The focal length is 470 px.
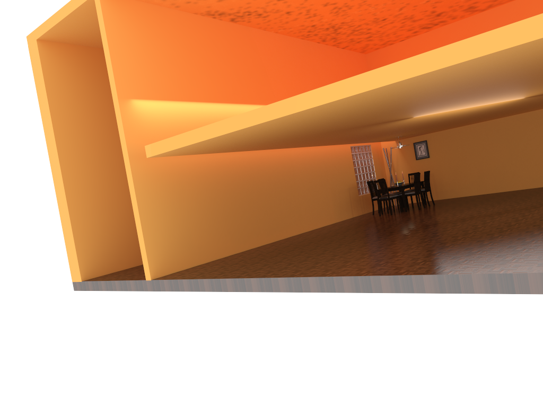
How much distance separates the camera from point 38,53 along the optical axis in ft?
26.3

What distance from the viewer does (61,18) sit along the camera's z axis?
7402 millimetres

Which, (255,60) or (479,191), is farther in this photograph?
(479,191)

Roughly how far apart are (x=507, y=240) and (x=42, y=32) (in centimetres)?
765

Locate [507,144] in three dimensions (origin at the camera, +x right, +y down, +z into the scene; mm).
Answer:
(5459, -1357, 10891)

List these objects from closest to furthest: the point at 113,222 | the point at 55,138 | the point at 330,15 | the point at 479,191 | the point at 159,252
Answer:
the point at 159,252 → the point at 55,138 → the point at 113,222 → the point at 330,15 → the point at 479,191

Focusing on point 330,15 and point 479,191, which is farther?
point 479,191

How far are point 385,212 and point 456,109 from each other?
4.29m

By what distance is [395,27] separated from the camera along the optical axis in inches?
427

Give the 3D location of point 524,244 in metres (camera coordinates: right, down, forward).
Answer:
(2.54, 0.41, 4.71)

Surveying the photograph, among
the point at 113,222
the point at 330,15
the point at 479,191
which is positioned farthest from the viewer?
the point at 479,191

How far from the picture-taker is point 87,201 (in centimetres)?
834

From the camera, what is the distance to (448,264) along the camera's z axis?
441cm

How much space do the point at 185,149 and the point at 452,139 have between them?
25.7 ft

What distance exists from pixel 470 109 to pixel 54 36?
708 centimetres

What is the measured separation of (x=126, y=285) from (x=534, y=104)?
802 centimetres

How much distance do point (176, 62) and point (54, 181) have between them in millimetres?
3019

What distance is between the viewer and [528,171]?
1068cm

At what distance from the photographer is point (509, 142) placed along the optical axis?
10.9 metres

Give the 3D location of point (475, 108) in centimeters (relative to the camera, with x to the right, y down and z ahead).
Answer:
(331, -154, 761)

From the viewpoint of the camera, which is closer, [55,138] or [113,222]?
[55,138]

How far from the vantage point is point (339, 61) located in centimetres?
1166

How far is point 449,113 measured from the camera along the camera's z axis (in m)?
7.74
